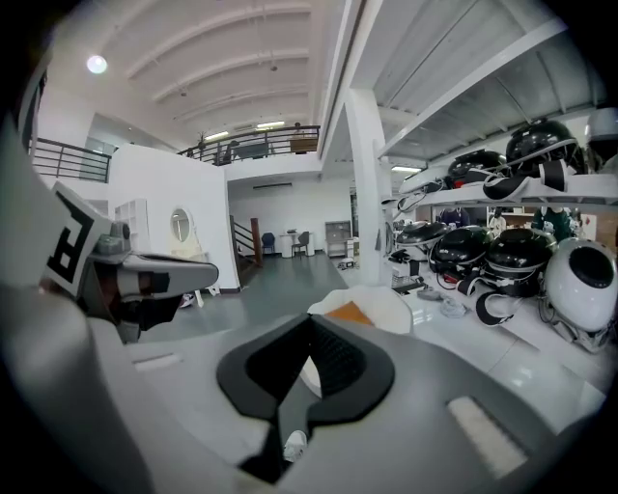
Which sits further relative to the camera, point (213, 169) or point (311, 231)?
point (311, 231)

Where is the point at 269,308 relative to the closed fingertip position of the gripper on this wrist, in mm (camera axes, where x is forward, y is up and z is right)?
(1668, -789, -531)

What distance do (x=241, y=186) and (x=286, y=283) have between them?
3511mm

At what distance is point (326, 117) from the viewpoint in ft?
5.68

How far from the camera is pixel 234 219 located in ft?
14.28

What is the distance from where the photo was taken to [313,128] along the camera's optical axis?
326.1 centimetres

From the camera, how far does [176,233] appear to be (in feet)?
6.58

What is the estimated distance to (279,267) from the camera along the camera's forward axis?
3.46 metres

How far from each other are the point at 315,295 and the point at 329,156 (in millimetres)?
2563

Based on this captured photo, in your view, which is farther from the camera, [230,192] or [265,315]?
[230,192]

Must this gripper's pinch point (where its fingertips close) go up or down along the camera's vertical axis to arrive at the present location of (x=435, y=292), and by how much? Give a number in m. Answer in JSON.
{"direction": "down", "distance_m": 0.372}

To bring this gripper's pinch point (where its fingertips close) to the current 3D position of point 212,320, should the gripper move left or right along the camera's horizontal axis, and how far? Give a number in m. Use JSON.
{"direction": "left", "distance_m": 1.189}

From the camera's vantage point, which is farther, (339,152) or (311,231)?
(311,231)

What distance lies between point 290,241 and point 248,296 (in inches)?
96.46

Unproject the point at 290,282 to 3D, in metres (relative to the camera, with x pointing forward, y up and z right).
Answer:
(2.590, -0.699, -0.381)

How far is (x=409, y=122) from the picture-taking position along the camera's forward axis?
1.46 m

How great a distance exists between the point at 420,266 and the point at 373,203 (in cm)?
63.6

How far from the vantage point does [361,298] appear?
3.642 feet

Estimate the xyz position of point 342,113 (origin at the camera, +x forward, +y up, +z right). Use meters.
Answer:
(1.341, 1.526, 0.364)

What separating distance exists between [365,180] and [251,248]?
3.28 metres

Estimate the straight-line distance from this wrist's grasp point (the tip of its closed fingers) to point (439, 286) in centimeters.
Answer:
76.4

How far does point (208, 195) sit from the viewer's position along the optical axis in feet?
6.38

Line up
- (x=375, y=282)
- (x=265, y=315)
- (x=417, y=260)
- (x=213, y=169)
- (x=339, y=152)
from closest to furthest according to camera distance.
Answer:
(x=417, y=260) → (x=375, y=282) → (x=265, y=315) → (x=213, y=169) → (x=339, y=152)

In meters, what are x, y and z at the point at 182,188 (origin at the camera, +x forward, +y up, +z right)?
(1.856, 0.914, -2.109)

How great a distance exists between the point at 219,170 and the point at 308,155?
2151mm

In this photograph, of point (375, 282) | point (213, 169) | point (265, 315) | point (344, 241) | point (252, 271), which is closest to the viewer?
point (375, 282)

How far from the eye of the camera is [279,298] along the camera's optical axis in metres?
2.02
